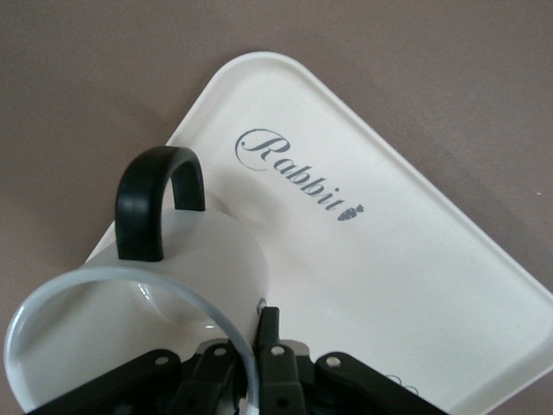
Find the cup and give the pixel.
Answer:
(164, 294)

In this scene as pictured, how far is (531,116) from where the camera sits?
18.9 centimetres

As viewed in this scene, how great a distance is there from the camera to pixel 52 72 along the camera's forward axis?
0.598 feet

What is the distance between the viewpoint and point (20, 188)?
207 millimetres

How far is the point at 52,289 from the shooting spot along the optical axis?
11.1 cm

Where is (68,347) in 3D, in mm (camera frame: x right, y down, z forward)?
(-91, 59, 143)

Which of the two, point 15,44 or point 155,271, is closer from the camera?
point 155,271

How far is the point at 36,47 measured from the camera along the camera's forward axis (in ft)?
0.584

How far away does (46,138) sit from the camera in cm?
19.5

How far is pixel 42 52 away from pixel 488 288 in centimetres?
30.8

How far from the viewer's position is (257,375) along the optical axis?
117mm

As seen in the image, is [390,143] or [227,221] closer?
[227,221]

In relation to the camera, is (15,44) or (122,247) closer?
(122,247)

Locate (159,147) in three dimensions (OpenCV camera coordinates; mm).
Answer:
(-46, -25, 129)

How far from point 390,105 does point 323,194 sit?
63 mm

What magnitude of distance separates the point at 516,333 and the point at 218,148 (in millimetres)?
247

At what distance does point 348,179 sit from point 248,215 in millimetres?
65

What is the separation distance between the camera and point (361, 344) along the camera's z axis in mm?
246
